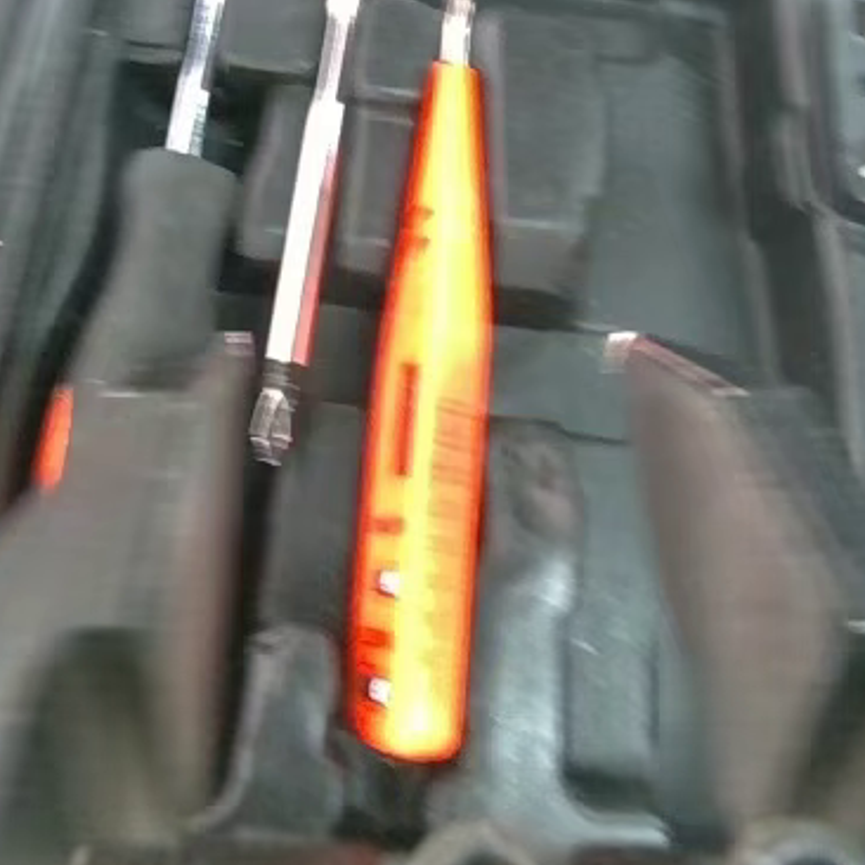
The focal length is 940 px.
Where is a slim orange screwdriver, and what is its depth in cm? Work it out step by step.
Pixel: (428, 419)
Edges: (377, 363), (490, 372)
Size in pixels = √((490 - 377)² + (372 - 363)²) = 113 px
True size ≈ 1.7 cm
Depth = focal length × true size / size in pixels = 940 × 1.7 / 113 = 14.1 cm
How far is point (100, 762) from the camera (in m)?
0.077
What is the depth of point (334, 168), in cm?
15.2
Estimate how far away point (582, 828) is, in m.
0.119
